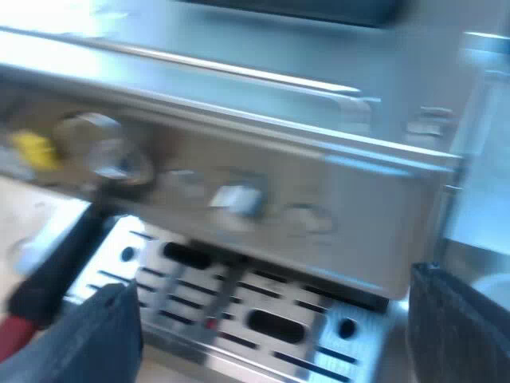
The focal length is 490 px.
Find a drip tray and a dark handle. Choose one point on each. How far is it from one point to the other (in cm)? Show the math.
Drip tray: pixel (271, 323), depth ≈ 41.1 cm
Dark handle: pixel (49, 275), depth ≈ 45.2 cm
Offset across the image ≈ 20.6 cm
Depth offset = 45.2 − 41.1 = 4.1 cm
Distance = √(offset across the image² + depth offset²) = √(20.6² + 4.1²) = 21.0 cm
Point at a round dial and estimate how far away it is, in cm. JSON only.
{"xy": [107, 155], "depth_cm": 24.5}
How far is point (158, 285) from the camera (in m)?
0.451
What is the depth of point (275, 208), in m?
0.220
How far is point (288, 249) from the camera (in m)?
0.237
